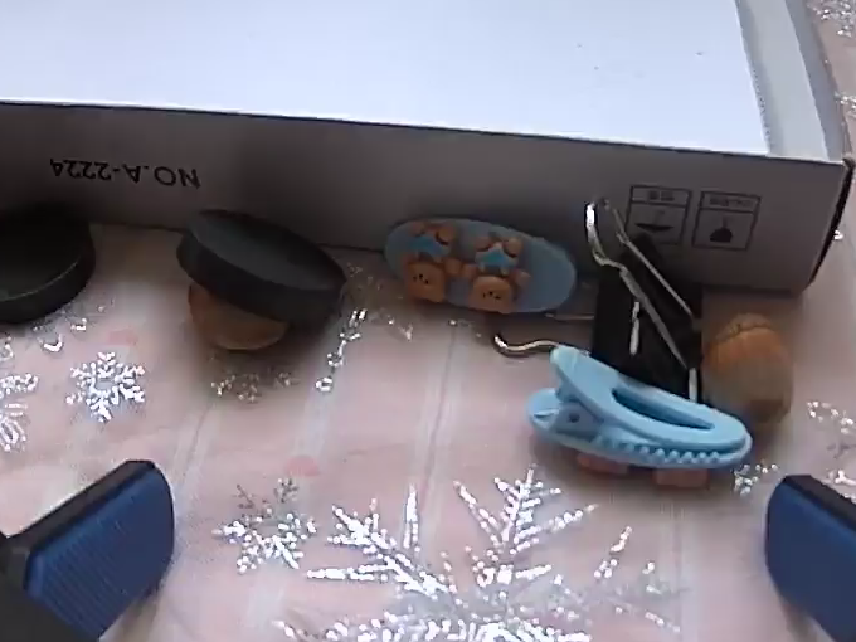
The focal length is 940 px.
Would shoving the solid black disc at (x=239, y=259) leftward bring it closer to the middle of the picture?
no
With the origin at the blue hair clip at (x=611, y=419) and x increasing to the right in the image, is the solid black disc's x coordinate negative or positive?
negative
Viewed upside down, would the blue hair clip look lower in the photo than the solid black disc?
no
